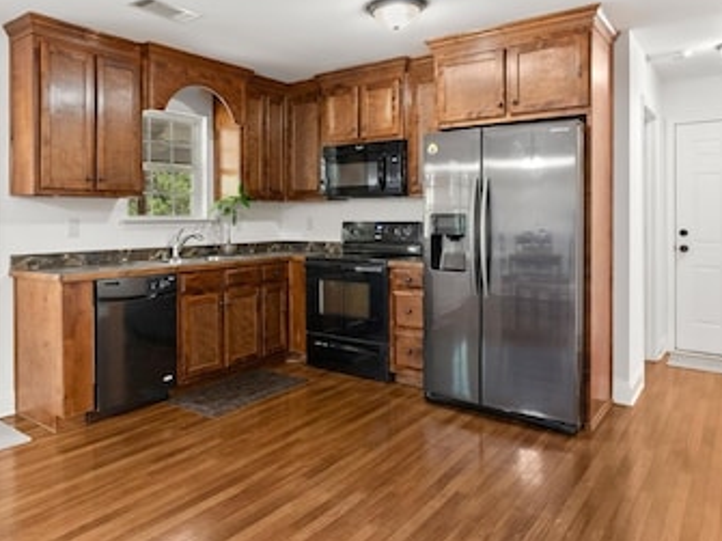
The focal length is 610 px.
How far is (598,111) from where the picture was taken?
3.89m

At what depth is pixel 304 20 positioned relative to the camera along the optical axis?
3.69m

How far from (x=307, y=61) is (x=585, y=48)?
2.06 m

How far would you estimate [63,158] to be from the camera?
3.58m

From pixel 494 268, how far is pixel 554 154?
77 centimetres

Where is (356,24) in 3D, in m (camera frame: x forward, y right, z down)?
(3.83, -0.04, -1.58)

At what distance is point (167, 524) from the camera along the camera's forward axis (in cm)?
250

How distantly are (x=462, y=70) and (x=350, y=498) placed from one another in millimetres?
2763

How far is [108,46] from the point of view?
3.76 meters

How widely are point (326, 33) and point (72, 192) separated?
199 cm

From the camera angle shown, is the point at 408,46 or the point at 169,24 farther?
the point at 408,46

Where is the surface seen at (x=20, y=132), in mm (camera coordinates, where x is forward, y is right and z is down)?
(3466, -2117, -856)

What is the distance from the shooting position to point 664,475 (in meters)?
3.31

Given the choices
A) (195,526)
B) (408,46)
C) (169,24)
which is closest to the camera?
(195,526)

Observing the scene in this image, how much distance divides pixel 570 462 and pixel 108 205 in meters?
3.34

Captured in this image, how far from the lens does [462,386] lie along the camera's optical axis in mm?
4168

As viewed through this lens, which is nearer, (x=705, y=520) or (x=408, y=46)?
(x=705, y=520)

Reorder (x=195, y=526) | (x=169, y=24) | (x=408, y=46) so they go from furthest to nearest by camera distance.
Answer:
(x=408, y=46) → (x=169, y=24) → (x=195, y=526)

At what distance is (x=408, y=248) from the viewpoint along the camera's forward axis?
5.14m

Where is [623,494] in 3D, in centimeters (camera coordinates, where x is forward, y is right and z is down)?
(307, 115, 99)

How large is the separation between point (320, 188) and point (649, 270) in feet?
9.62

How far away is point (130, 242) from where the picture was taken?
4.44 metres

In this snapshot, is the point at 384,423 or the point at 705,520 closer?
the point at 705,520
